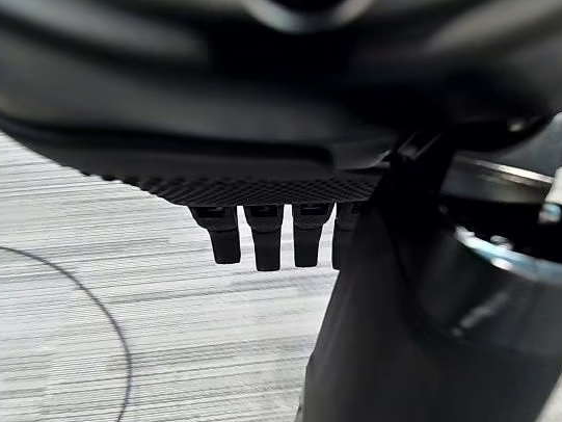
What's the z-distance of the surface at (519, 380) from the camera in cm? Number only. 5.3
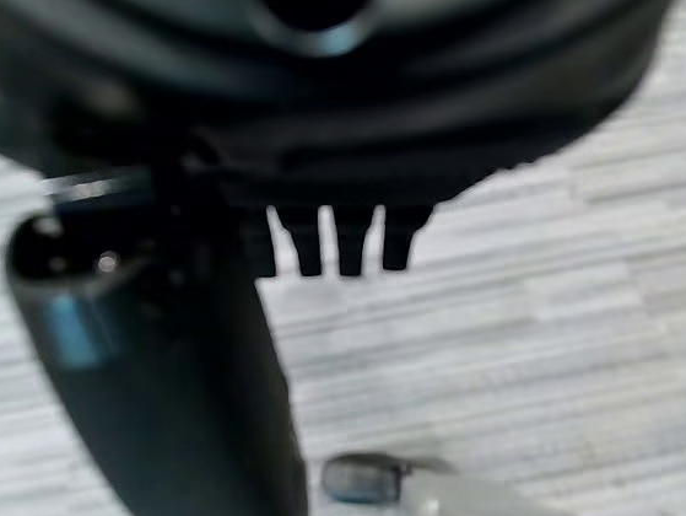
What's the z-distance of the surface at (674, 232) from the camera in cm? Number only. 67.8
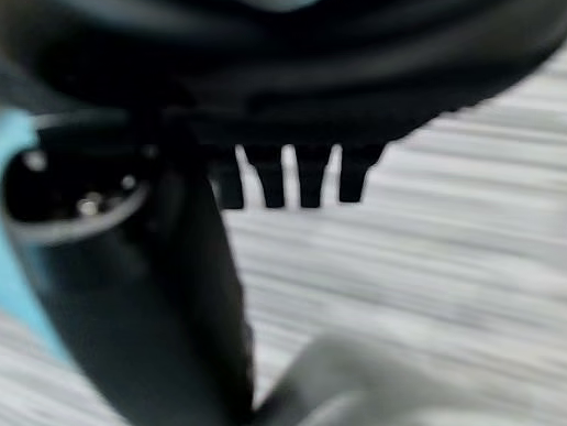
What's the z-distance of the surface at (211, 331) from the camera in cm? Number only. 8.2
